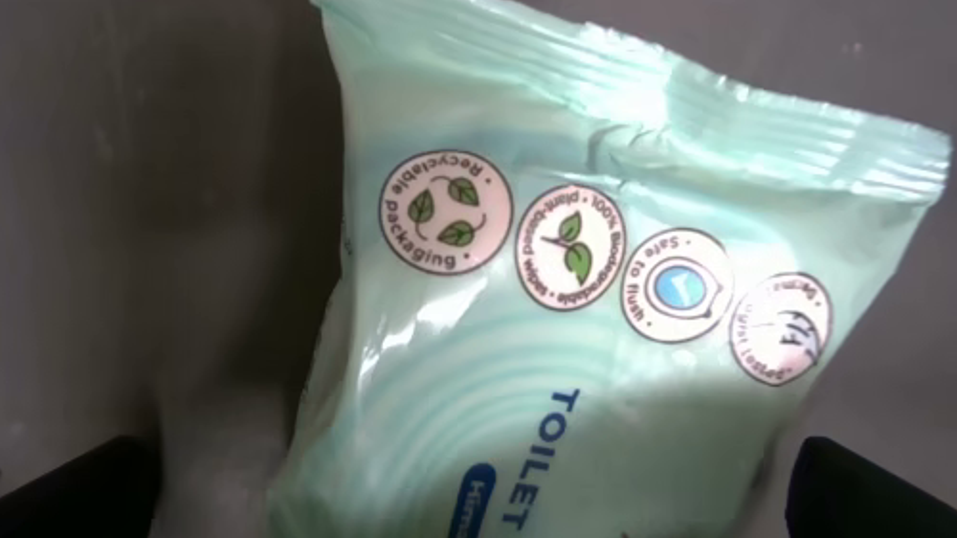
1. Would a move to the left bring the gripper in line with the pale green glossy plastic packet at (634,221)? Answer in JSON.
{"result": false}
